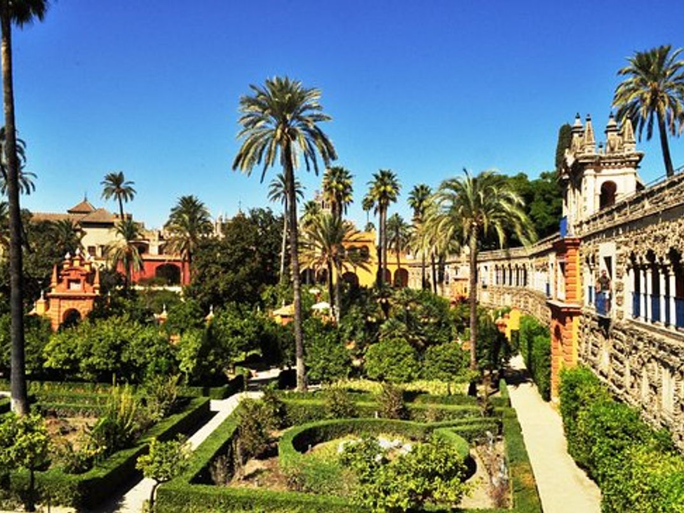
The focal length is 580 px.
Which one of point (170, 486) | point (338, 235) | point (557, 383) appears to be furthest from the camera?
point (338, 235)

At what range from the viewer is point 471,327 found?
2739cm

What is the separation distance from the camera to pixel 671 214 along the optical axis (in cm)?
1353

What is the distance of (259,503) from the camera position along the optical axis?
13671 millimetres

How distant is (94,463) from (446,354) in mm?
15472

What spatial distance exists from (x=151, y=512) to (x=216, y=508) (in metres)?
1.54

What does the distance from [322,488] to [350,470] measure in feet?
3.40

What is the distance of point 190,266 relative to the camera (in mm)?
61678

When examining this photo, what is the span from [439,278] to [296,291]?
149ft

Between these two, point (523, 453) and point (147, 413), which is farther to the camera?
point (147, 413)

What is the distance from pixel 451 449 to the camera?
12.4 m

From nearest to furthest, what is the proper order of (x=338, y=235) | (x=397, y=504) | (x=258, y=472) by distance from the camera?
(x=397, y=504) < (x=258, y=472) < (x=338, y=235)

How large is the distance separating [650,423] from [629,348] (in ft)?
8.57

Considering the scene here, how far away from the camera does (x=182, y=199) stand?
207ft

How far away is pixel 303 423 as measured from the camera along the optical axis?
21546 mm

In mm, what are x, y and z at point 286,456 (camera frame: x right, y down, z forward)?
(-1579, 5707, 16468)

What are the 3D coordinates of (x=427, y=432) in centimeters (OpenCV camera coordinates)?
(298, 613, 2006)

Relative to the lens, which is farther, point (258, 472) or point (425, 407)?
point (425, 407)

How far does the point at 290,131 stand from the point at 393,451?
15.2 m

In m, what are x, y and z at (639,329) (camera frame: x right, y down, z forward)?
(8.26, 2.02, 16.02)

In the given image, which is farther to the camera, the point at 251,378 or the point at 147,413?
the point at 251,378

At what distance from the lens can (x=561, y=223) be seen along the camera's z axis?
2633cm

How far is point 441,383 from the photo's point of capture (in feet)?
83.9
